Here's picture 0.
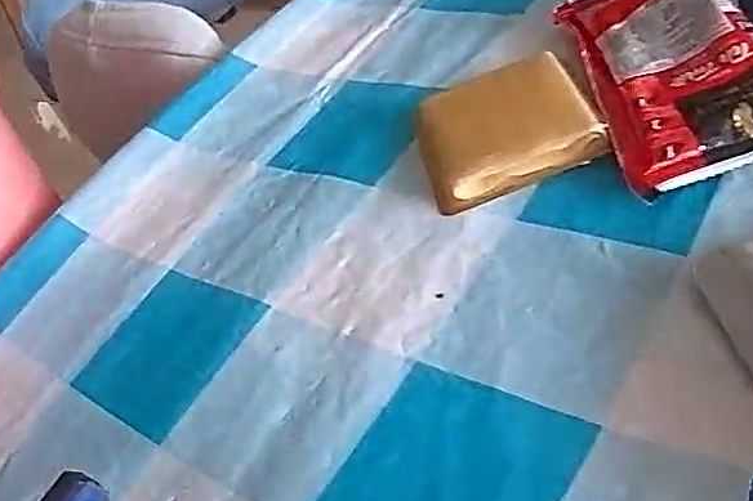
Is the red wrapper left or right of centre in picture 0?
Right.
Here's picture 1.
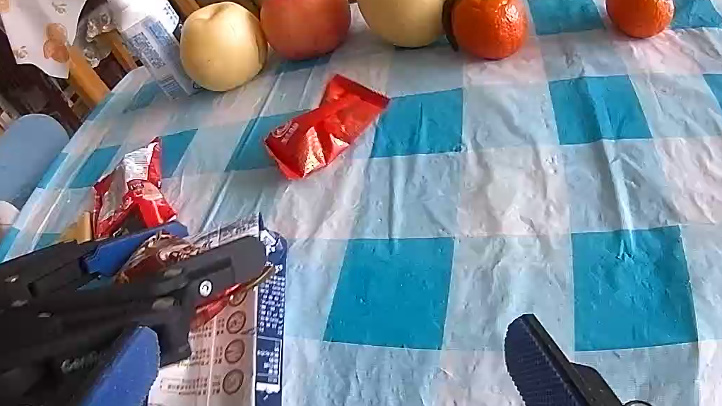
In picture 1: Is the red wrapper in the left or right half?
Left.
